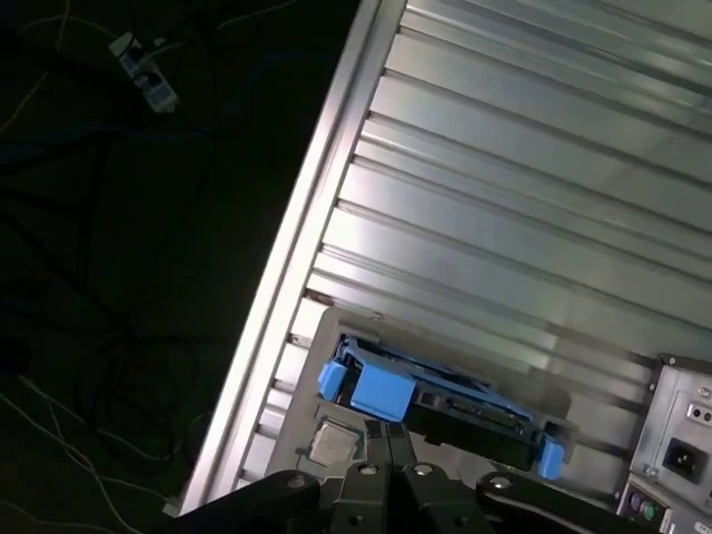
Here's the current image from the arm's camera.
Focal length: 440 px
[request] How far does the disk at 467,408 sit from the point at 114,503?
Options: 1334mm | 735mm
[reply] 1334mm
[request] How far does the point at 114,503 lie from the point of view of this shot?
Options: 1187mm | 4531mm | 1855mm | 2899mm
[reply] 1187mm
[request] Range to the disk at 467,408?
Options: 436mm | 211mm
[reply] 211mm
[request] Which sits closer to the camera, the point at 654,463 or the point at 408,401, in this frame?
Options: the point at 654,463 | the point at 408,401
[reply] the point at 408,401
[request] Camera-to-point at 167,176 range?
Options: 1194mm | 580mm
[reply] 1194mm
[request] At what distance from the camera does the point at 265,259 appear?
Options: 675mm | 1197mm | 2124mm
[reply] 1197mm
